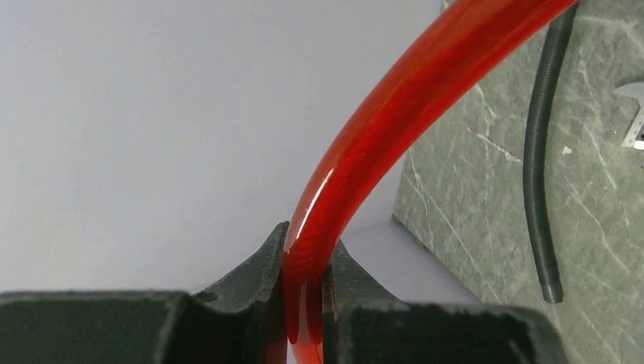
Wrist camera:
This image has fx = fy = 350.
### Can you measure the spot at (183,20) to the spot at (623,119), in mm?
approx 513 millimeters

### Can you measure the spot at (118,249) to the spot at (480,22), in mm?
approx 618 millimeters

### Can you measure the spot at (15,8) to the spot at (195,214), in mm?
approx 336 millimeters

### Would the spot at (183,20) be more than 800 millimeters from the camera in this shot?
No.

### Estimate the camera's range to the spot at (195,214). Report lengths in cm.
58.3 centimeters from the camera.

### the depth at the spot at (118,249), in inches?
Somewhere near 21.9 inches.

